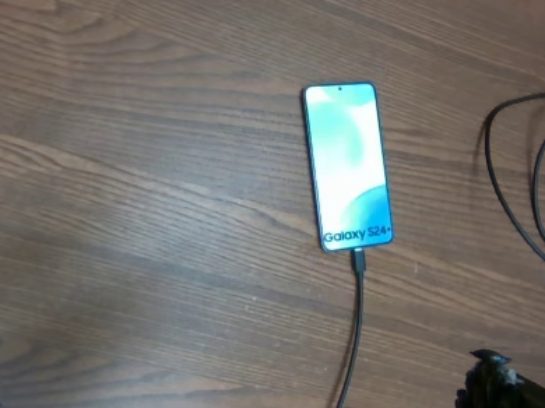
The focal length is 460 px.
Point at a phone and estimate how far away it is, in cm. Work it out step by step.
Position in the image: (343, 102)
Edges: (337, 83), (358, 246)
Apparent span = sqrt((358 - 337)^2 + (246 - 83)^2) = 164 px
Real span: about 15.5 cm
Distance from the camera = focal length * real span / apparent span = 460 * 15.5 / 164 = 43.5 cm
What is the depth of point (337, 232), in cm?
42.6
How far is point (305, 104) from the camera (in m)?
0.42
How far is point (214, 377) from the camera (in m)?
0.41
